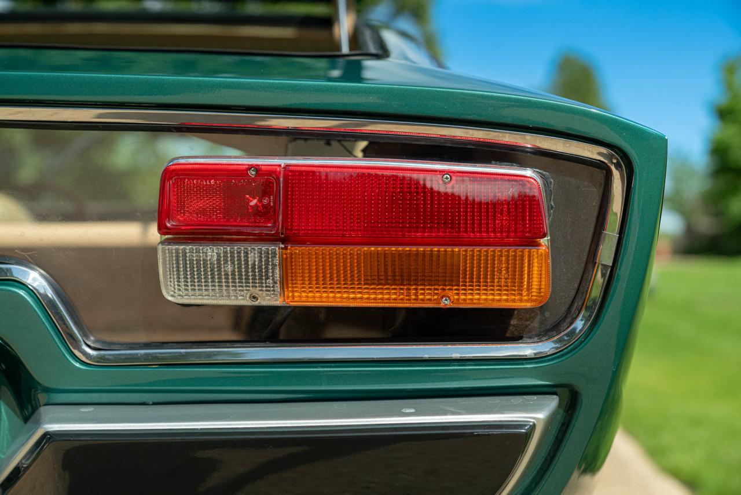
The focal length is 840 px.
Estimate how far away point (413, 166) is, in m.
0.634
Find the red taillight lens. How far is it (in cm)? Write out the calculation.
Position in the image: (354, 233)
Opposite edges: (158, 224), (543, 239)
Size in the image = √((543 − 158)² + (239 − 224)²) = 385 px
Physical size ≈ 29.0 cm
Depth = focal length × physical size ÷ size in the image = 840 × 29.0 ÷ 385 = 63.3 cm
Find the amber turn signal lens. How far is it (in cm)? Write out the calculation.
Position in the image: (415, 275)
Opposite edges: (285, 275), (549, 277)
Size in the image = √((549 − 285)² + (277 − 275)²) = 264 px
Physical size ≈ 20.1 cm
Depth = focal length × physical size ÷ size in the image = 840 × 20.1 ÷ 264 = 64.0 cm
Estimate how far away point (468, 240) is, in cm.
63.8
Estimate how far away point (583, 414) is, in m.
0.667
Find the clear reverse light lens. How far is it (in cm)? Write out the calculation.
Position in the image: (219, 272)
Opposite edges: (160, 269), (278, 275)
Size in the image = √((278 − 160)² + (275 − 269)²) = 118 px
Physical size ≈ 8.9 cm
Depth = focal length × physical size ÷ size in the image = 840 × 8.9 ÷ 118 = 63.4 cm
